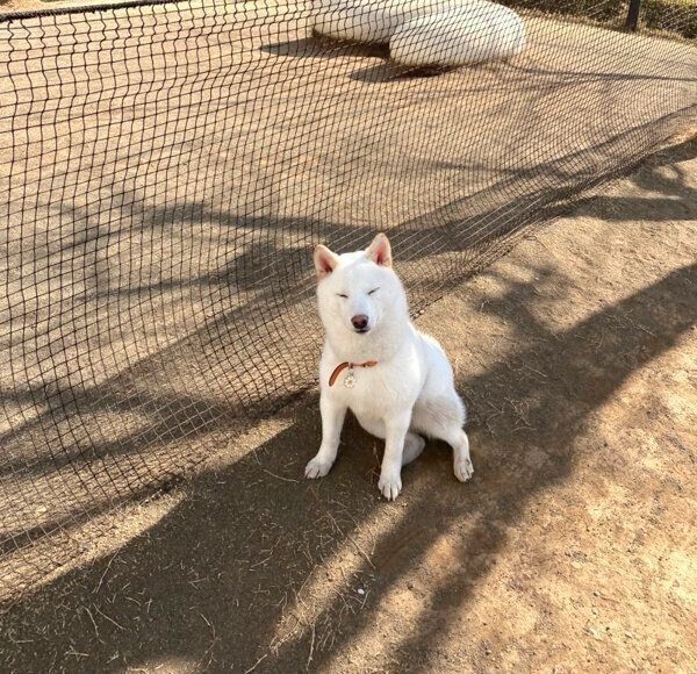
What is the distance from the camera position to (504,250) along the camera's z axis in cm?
475

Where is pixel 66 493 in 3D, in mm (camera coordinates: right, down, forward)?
(-1246, 691, 2748)

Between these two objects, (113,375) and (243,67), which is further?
(243,67)

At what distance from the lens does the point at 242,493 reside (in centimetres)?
284

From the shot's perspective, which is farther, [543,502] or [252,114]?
[252,114]

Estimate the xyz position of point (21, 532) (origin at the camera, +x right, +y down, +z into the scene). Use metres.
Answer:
(-1.35, 0.81, 2.57)

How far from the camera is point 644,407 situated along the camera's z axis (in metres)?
3.41

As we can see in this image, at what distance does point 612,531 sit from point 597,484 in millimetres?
274

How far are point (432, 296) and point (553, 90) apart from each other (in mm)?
5152

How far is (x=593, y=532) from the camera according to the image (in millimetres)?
2750

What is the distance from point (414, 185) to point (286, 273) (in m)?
1.88

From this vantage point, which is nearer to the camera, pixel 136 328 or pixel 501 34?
pixel 136 328

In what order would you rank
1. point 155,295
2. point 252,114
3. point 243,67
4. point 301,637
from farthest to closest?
point 243,67
point 252,114
point 155,295
point 301,637

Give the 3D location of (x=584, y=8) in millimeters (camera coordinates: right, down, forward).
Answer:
(4081, -5666, 10727)

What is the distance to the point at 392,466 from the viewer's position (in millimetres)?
2799

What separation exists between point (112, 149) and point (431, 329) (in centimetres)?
373

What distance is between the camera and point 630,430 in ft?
10.7

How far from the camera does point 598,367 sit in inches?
145

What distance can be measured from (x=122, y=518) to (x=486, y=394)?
6.45ft

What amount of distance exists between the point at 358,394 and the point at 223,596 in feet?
3.14

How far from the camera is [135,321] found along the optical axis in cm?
383

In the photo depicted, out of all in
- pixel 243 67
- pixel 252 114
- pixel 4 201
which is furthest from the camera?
pixel 243 67

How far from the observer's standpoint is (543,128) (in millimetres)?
6980
